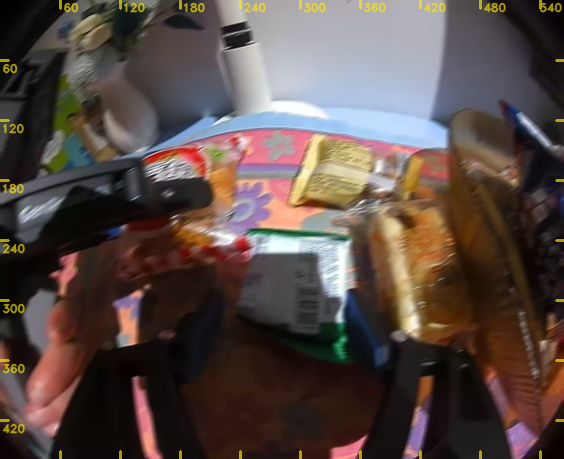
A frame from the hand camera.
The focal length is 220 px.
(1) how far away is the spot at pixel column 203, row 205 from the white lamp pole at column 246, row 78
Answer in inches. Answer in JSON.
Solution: {"result_in": 7}
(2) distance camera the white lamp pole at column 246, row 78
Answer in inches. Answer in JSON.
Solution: {"result_in": 8}
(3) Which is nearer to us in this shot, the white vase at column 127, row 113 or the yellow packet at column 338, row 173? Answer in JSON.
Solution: {"result": "yellow packet"}
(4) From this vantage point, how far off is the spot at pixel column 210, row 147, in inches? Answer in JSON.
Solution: {"result_in": 6}
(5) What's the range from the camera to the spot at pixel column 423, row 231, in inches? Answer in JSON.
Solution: {"result_in": 4}
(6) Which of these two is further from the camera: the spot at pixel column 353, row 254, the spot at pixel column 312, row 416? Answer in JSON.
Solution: {"result": "spot at pixel column 353, row 254"}
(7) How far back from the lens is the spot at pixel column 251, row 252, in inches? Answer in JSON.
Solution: {"result_in": 5}
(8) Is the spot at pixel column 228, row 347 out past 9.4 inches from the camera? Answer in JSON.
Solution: {"result": false}
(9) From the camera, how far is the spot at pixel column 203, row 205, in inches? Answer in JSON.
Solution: {"result_in": 5}
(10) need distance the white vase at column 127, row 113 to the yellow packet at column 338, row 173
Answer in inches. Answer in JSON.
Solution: {"result_in": 13}
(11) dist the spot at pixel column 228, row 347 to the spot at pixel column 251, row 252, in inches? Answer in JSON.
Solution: {"result_in": 2}
